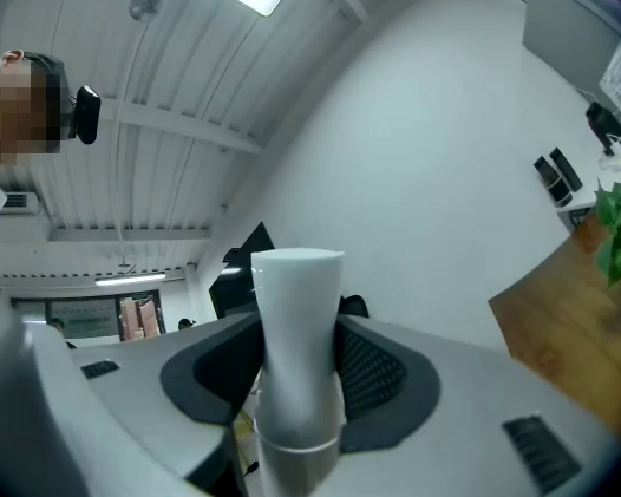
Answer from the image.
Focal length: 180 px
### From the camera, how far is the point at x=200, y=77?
It's 85.8 cm away.

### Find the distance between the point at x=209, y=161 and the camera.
It's about 162.5 cm away.

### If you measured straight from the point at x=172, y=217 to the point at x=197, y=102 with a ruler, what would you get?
It's about 164.2 cm.

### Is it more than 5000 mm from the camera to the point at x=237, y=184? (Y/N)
N

